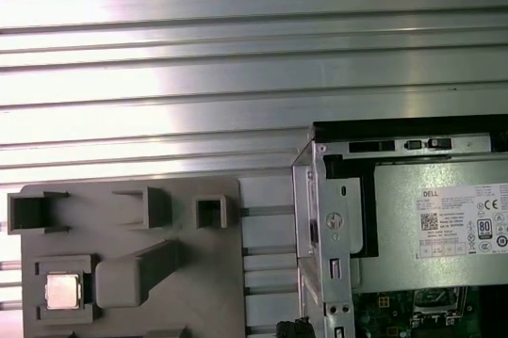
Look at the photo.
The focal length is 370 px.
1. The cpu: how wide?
34mm.
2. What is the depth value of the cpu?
354mm.
